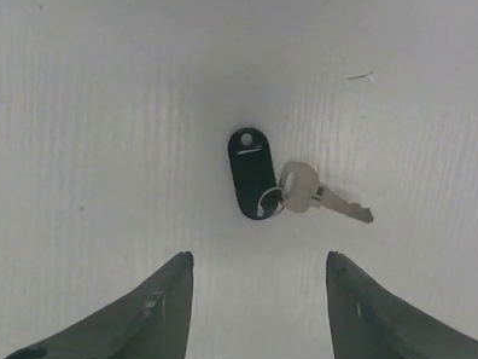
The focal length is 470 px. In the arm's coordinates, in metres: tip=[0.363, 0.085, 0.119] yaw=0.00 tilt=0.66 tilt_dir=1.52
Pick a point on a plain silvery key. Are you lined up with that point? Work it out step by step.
Plain silvery key: at (303, 194)
Where the gripper would land if lowered vertically: (253, 196)
Gap right in the picture ≈ 0.027 m
Gap up in the picture ≈ 0.000 m
Picture right, in the arm's axes = (cos(yaw), sin(yaw)) = (cos(0.00), sin(0.00)) = (1.000, 0.000)
Picture up, in the arm's axes = (-sin(yaw), cos(yaw)) = (0.000, 1.000)
Move = gap right × picture right + gap up × picture up = 0.027 × (1.000, 0.000) + 0.000 × (0.000, 1.000) = (0.027, 0.000) m
New position = tip + move = (0.363, 0.085) + (0.027, 0.000) = (0.390, 0.085) m
Length of the move = √(0.027² + 0.000²) = 0.027 m
Lined up (within 0.02 m)? 0.027 ≥ 0.02, so no
